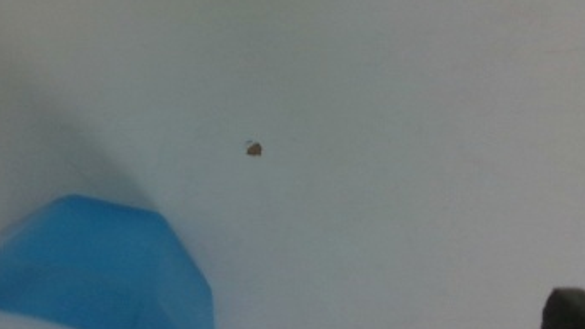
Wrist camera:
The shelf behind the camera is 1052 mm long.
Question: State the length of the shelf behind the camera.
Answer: 1052 mm

Question: Distance from the point seen at x=89, y=292 to the surface at x=222, y=83 in meters? Roughly is fine. Digits only.
Answer: 0.05

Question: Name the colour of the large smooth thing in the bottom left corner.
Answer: The thing in the bottom left corner is blue.

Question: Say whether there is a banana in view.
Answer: No, there isn't.

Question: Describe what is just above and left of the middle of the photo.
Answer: It is a tiny brown speck or fragment on a pale surface.

Question: The surface at x=356, y=294 from the surface at x=4, y=290, distance in meters? Roughly is fine. Digits only.
Answer: 0.07

